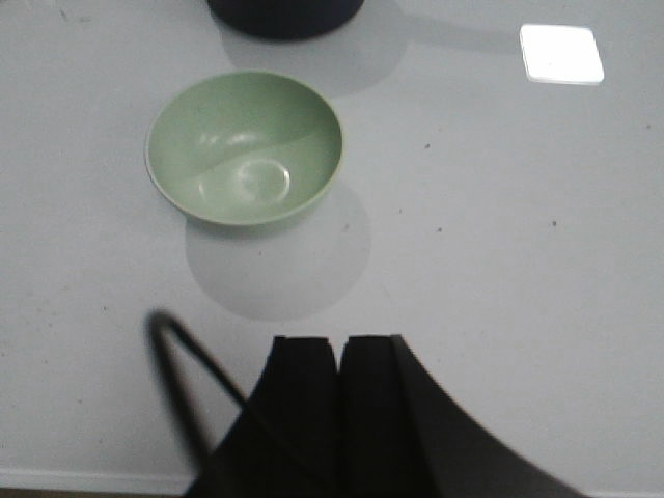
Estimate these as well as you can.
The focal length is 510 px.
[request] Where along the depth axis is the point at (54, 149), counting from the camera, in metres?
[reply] 0.406
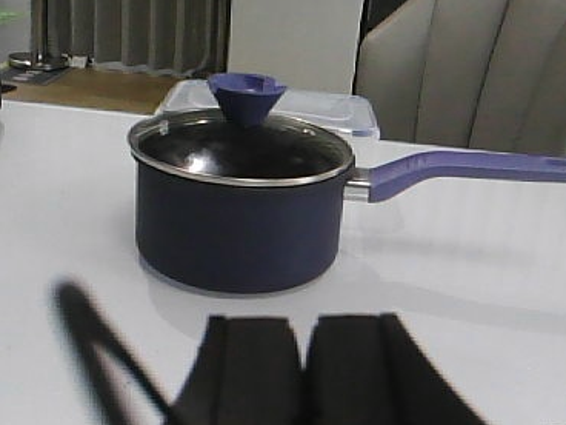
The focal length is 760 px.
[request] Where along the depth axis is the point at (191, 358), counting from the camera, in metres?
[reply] 0.470
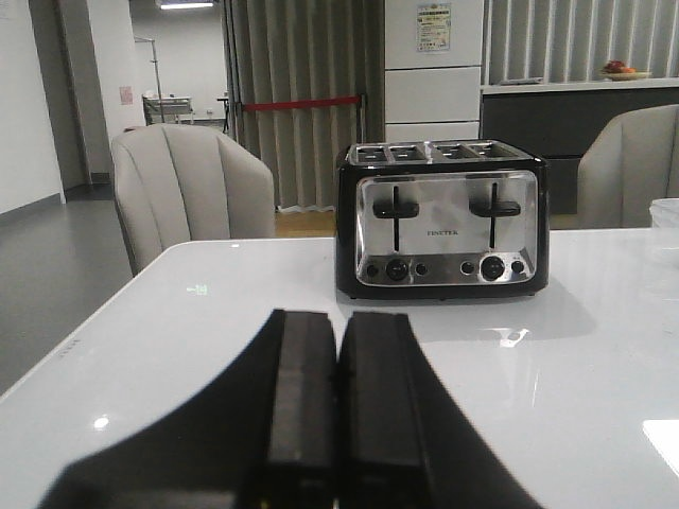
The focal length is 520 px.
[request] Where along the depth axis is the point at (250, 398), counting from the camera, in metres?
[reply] 0.082
